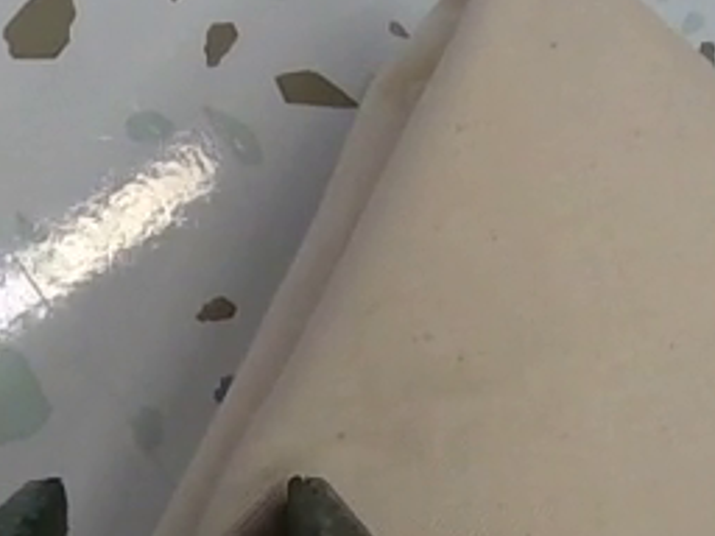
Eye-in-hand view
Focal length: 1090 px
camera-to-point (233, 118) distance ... 21.7 cm
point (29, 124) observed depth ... 19.8 cm
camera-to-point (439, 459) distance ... 17.2 cm
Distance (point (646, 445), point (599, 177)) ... 4.6 cm
